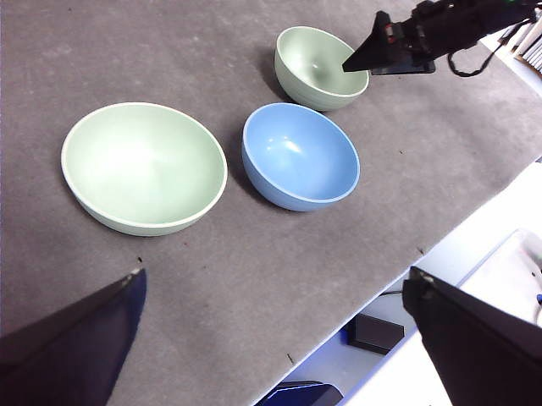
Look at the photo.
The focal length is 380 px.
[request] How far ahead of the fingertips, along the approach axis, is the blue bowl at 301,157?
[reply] 35.5 cm
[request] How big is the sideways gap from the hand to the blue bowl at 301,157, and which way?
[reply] right by 3.1 cm
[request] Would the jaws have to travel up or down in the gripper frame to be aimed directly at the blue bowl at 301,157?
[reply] down
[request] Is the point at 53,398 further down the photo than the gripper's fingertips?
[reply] yes
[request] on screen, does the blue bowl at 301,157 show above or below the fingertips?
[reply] above
